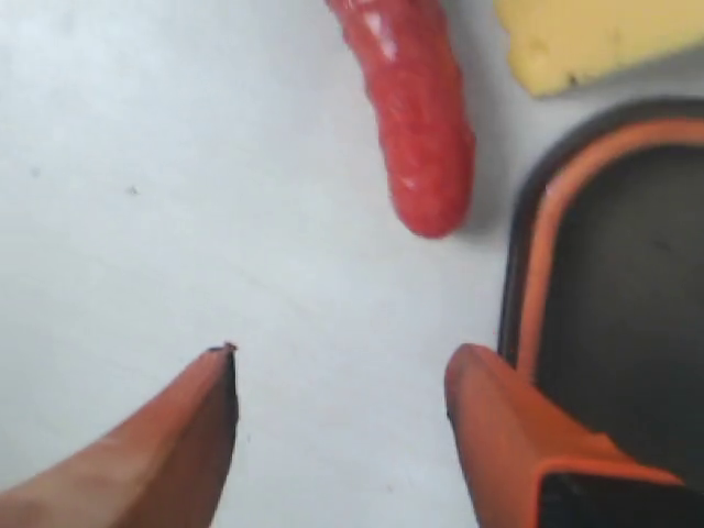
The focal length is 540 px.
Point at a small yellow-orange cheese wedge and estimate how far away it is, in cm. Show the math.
Pixel: (583, 39)
Endpoints: (509, 48), (688, 48)
Apparent span = 688 − 509 = 179 px
Real span ≈ 4.8 cm
Distance from the camera = focal length × real span / apparent span = 540 × 4.8 / 179 = 14.5 cm
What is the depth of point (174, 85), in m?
0.192
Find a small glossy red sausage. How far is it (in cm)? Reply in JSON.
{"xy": [414, 122], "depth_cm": 15.0}
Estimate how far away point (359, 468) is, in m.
0.213
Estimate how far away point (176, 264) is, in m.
0.209
